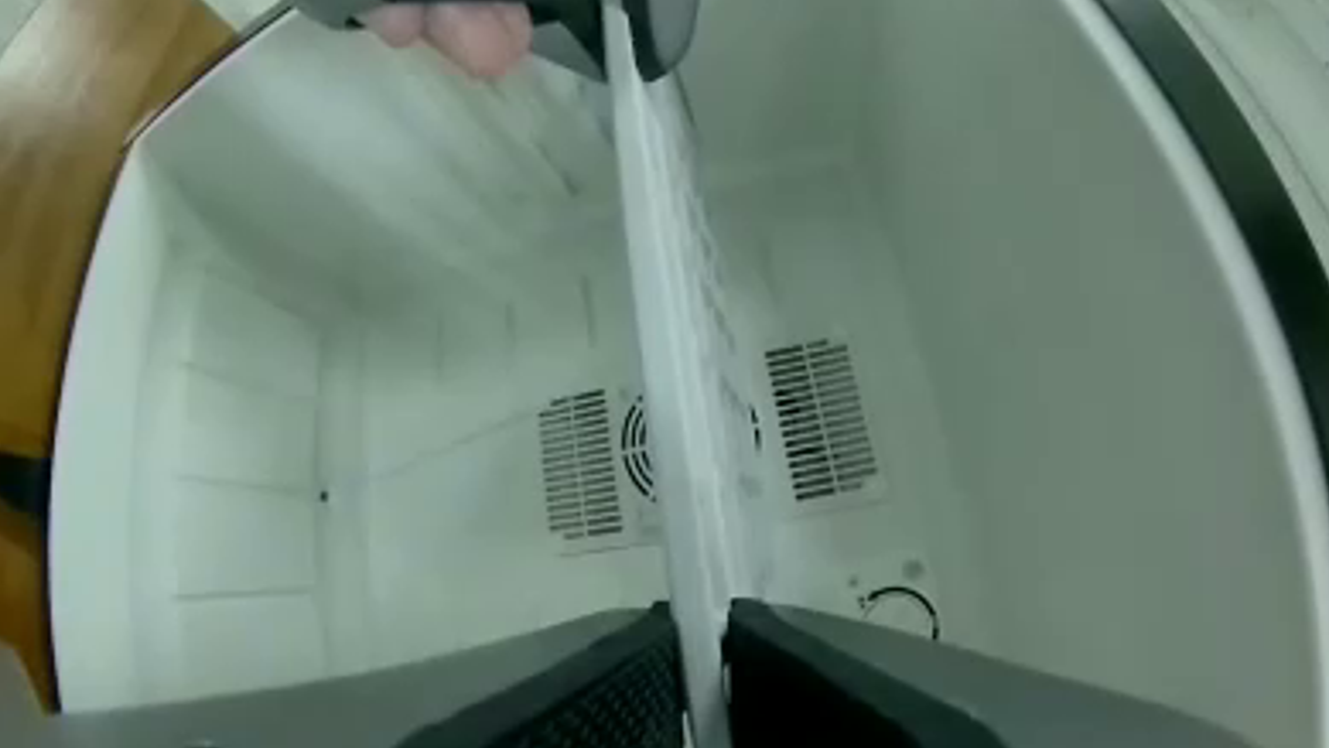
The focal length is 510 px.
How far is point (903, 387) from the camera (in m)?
0.272
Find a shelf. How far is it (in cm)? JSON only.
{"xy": [678, 397], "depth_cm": 10.8}
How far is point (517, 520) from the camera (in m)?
0.298
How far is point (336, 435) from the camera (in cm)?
31.9
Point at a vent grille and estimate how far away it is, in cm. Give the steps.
Pixel: (797, 414)
Opposite edges: (807, 344), (837, 498)
Span in pixels = √((837 − 807)² + (498 − 344)²) = 157 px
Actual span ≈ 8.7 cm
Depth = focal length × actual span ÷ span in pixels = 510 × 8.7 ÷ 157 = 28.3 cm
